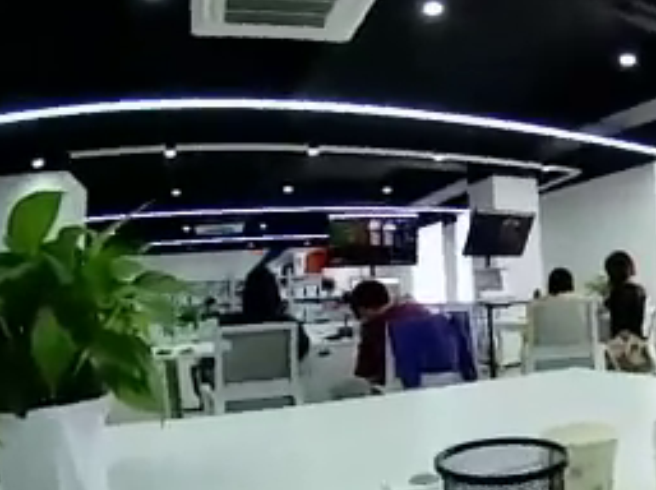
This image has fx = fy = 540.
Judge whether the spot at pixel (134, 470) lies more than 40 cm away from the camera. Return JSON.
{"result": true}
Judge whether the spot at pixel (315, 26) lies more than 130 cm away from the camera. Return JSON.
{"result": true}
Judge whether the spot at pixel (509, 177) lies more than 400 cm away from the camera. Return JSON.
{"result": true}
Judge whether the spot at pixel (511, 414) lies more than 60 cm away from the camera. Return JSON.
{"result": true}
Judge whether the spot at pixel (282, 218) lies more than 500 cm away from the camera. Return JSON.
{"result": true}
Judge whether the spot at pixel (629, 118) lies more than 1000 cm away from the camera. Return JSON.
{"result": false}
